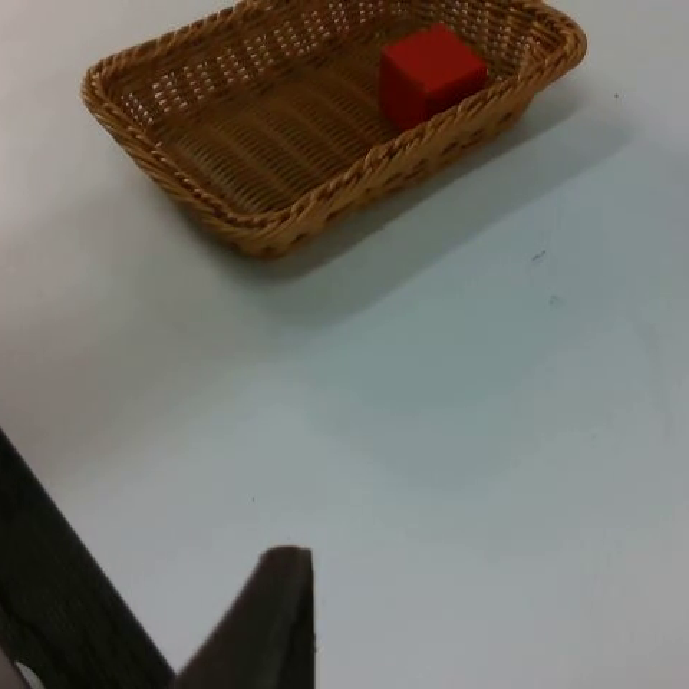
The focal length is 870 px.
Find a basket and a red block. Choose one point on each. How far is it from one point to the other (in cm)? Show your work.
Basket: at (250, 114), depth ≈ 60.6 cm
Red block: at (428, 72), depth ≈ 54.5 cm
Difference across the image ≈ 11.7 cm
Depth difference = 60.6 − 54.5 = 6.1 cm
Straight-line distance = √(difference across the image² + depth difference²) = √(11.7² + 6.1²) = 13.2 cm
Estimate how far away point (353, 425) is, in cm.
46.2
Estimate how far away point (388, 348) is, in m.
0.494
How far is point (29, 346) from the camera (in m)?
0.502
